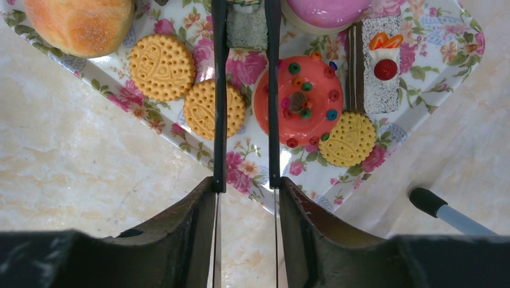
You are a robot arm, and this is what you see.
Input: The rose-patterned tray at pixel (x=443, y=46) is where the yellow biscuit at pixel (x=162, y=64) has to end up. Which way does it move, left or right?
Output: Right.
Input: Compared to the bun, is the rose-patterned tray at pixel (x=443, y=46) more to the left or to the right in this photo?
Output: Right.
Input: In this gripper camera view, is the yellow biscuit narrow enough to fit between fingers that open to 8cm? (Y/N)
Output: Y.
